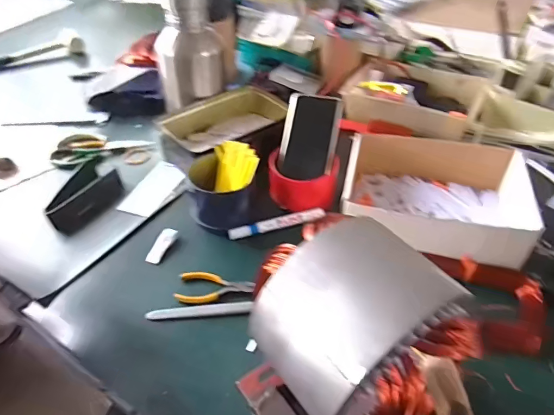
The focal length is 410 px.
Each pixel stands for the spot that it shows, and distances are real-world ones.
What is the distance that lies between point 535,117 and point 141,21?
1512mm

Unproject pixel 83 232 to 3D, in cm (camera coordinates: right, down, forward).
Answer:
(-29.6, 3.9, 63.4)

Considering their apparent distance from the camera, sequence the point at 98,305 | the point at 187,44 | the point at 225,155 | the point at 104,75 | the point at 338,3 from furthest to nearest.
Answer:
the point at 104,75, the point at 338,3, the point at 187,44, the point at 225,155, the point at 98,305

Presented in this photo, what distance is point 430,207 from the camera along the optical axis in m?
0.633

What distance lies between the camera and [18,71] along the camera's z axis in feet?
3.504

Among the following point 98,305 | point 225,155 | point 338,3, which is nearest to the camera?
point 98,305

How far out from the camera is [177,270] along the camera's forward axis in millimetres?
575

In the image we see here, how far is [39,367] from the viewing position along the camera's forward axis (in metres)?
1.234

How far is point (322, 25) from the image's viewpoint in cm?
84.4

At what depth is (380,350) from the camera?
0.868 ft

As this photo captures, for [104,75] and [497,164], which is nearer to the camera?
[497,164]

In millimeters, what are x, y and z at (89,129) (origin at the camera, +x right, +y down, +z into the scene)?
(-390, -162, 867)

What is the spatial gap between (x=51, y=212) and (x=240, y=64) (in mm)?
595

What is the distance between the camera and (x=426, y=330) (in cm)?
27.6

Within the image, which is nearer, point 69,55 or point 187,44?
point 187,44

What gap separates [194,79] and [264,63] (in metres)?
0.271

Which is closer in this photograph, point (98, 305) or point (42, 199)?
point (98, 305)

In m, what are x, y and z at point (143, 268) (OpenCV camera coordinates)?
(-0.186, 0.086, 0.574)

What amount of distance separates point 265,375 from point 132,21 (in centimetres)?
166.3

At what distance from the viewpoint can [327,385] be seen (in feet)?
0.908

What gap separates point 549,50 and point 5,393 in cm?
161.2

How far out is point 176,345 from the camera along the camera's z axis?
0.485 m

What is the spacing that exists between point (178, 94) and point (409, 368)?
68.1 cm
